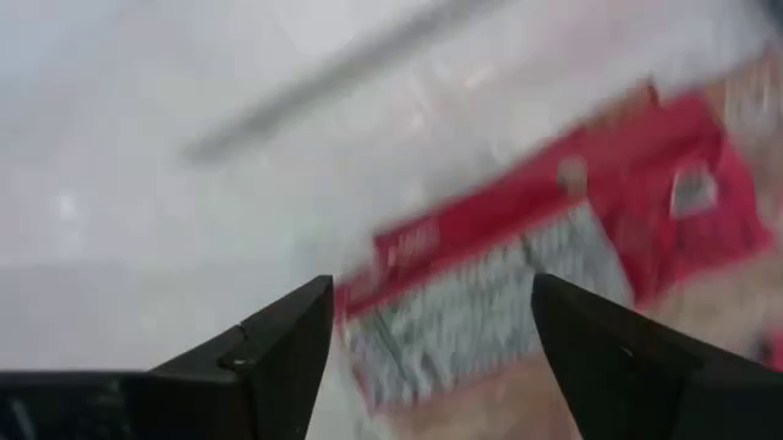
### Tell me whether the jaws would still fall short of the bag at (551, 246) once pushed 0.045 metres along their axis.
nope

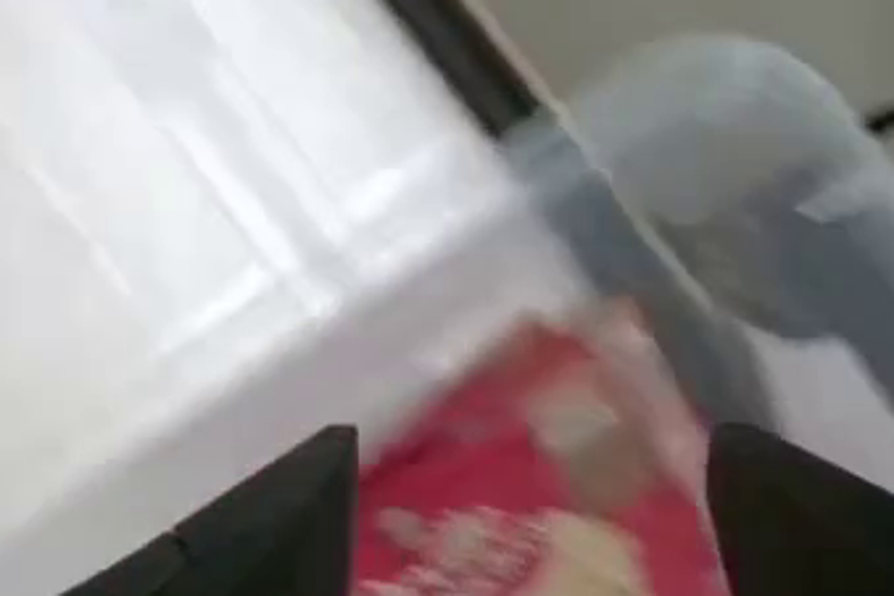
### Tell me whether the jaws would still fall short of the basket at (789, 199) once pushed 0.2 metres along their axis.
nope

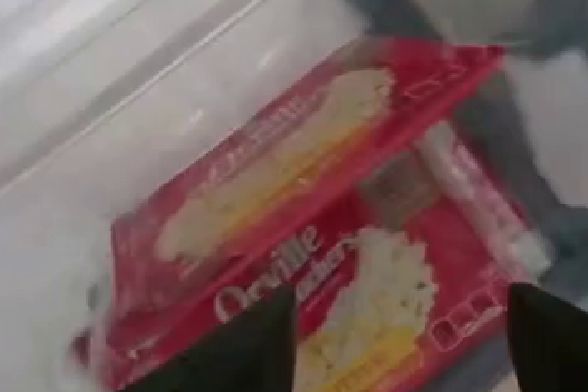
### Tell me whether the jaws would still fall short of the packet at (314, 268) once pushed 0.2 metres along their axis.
nope

